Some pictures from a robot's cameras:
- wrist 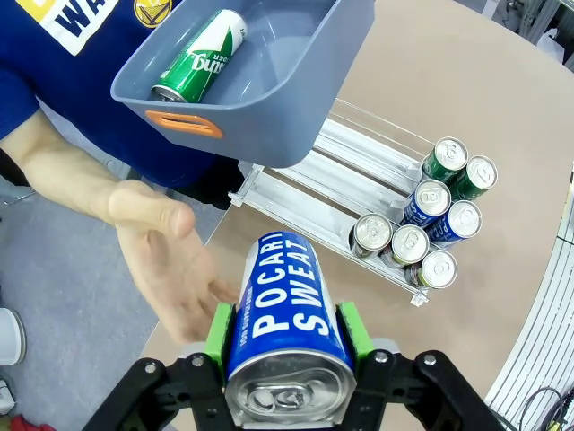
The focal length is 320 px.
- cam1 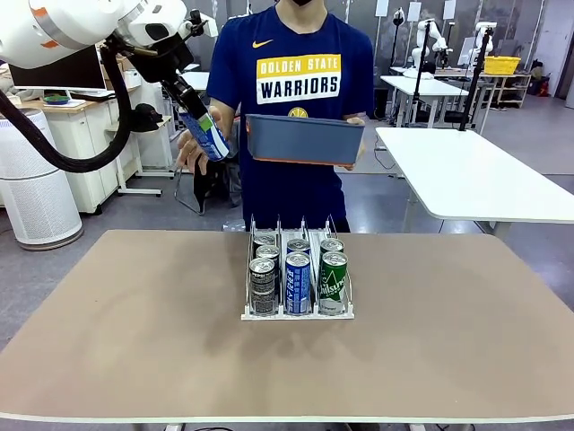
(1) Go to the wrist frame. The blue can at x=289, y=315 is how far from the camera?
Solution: 118 millimeters
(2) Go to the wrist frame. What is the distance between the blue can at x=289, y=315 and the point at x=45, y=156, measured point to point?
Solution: 417 millimeters
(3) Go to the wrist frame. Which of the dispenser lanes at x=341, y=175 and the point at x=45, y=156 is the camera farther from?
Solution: The dispenser lanes at x=341, y=175
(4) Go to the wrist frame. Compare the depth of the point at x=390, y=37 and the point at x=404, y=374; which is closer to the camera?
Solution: The point at x=404, y=374
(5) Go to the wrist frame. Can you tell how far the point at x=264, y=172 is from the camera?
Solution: 594 millimeters
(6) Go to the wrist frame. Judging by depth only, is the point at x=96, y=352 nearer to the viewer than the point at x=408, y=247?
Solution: No
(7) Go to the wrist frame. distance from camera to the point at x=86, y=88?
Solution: 356 millimeters
